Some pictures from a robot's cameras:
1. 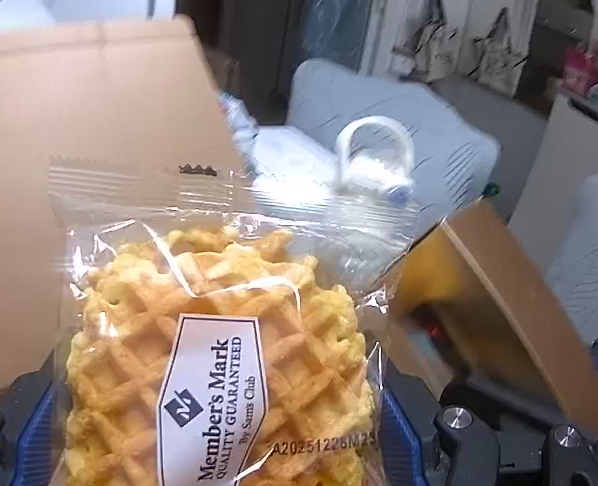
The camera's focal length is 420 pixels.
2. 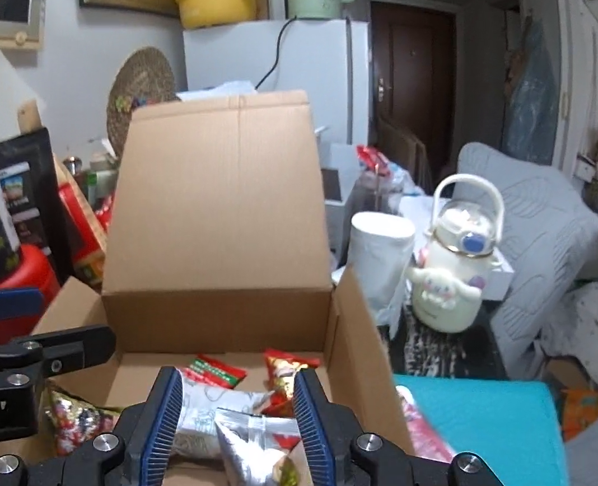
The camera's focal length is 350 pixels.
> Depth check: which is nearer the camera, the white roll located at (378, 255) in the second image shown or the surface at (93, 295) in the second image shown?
surface at (93, 295) in the second image shown
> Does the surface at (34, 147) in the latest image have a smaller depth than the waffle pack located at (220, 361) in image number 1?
no
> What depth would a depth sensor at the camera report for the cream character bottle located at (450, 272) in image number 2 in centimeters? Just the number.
37
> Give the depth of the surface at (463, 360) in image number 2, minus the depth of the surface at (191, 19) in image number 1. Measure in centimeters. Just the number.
-285
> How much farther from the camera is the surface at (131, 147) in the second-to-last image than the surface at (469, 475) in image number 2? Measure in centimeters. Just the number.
20
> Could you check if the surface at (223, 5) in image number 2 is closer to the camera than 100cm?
yes
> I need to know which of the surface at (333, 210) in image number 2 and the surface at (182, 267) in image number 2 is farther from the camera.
surface at (333, 210) in image number 2
